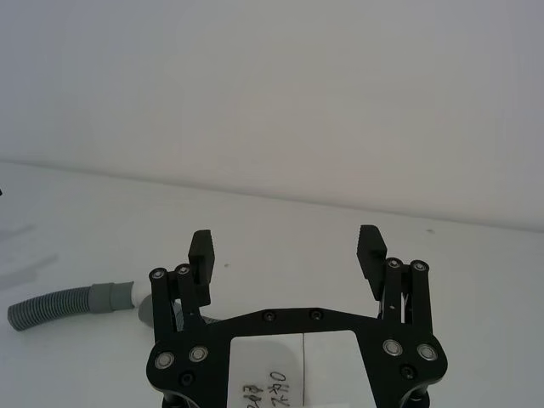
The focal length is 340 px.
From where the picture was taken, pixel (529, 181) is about 42.0 centimeters away.
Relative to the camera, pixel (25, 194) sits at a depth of 45.8 centimeters.
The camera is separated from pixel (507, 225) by 45.7 centimeters.
